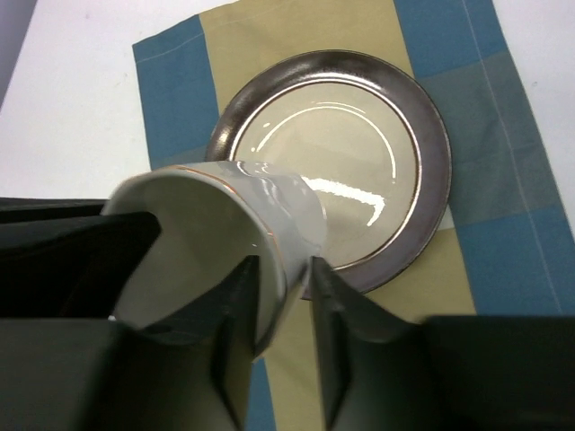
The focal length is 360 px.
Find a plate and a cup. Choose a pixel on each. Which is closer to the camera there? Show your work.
Plate: at (338, 117), depth: about 32.8 cm
Cup: at (222, 213), depth: about 18.3 cm
Depths: 18.3 < 32.8
Closer to the camera: cup
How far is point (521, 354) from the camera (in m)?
0.031
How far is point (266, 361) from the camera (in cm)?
33.9
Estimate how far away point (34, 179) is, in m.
0.457
